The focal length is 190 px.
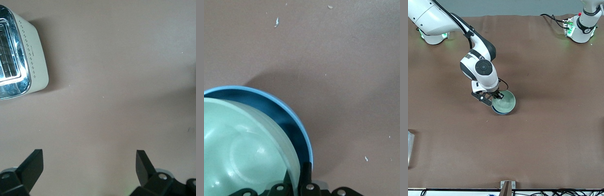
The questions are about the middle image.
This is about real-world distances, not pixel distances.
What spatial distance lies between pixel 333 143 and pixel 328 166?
1.11 inches

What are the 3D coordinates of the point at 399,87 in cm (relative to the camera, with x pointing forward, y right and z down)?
(20.0, 10.6, -1.1)

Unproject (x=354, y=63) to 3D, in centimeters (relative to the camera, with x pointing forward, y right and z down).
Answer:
(20.2, 5.6, -3.7)

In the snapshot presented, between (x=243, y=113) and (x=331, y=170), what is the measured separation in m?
0.136

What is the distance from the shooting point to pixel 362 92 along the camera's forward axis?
0.671 feet

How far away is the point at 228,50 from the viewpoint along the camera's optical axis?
0.700 feet

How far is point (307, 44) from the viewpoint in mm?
204

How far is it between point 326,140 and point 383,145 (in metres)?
0.066

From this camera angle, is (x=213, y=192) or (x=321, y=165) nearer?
(x=213, y=192)

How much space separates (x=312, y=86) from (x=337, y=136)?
64mm

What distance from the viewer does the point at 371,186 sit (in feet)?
0.709

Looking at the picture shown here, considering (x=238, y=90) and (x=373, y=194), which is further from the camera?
(x=373, y=194)

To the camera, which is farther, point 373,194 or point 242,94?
point 373,194

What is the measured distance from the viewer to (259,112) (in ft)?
0.492

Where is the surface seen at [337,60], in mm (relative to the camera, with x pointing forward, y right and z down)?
(203, 39, -40)

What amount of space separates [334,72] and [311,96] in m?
0.037

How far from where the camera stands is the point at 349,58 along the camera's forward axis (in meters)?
0.202

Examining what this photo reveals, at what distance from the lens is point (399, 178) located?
21.2 cm

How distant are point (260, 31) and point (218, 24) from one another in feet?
0.154

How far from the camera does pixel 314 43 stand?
0.666 ft

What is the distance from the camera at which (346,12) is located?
0.644ft
